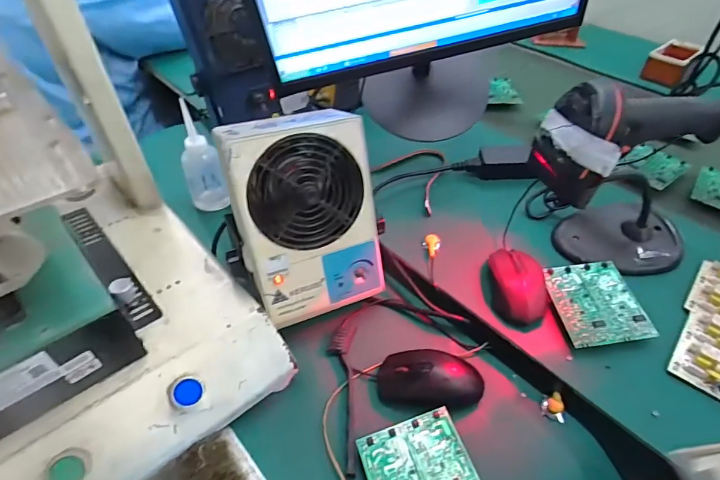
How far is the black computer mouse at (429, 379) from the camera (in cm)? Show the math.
Edges: (376, 377), (483, 380)
Actual span: about 11.8 cm
Span in pixels = sqrt((483 - 376)^2 + (380 - 377)^2) = 107 px
Focal length: about 440 px
Distance from the camera = focal length * actual span / span in pixels = 440 * 11.8 / 107 = 48.5 cm
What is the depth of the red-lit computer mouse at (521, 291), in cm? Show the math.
Edges: (518, 250), (518, 324)
Actual span: about 9.0 cm
Span in pixels = 324 - 250 = 74 px
Distance from the camera = focal length * actual span / span in pixels = 440 * 9.0 / 74 = 53.5 cm
